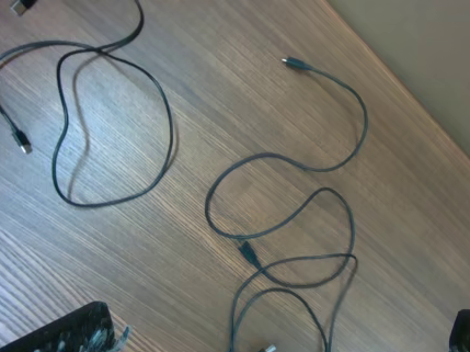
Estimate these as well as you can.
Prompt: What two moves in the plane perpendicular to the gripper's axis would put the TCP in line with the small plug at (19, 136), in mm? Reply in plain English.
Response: It's 293 mm left and 37 mm down in the gripper's frame.

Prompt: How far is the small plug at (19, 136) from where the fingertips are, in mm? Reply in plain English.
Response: Looks like 424 mm.

